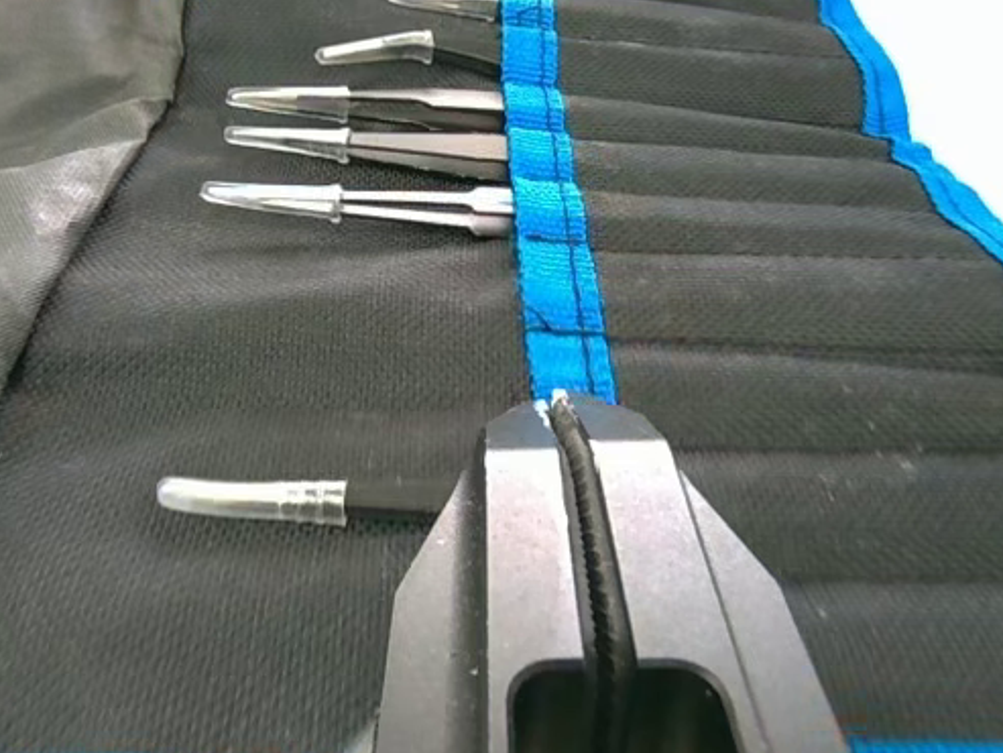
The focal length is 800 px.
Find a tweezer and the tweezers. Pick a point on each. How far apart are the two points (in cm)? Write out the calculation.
Tweezer: at (468, 157), depth ≈ 16.2 cm
Tweezers: at (450, 108), depth ≈ 17.2 cm
Offset across the image ≈ 1.4 cm
Depth offset = 17.2 − 16.2 = 1.0 cm
Total distance = √(offset across the image² + depth offset²) = √(1.4² + 1.0²) = 1.7 cm
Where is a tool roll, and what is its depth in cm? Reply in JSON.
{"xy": [80, 668], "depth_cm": 9.6}
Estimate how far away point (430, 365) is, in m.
0.128
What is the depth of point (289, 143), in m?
0.164
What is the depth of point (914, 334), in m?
0.135
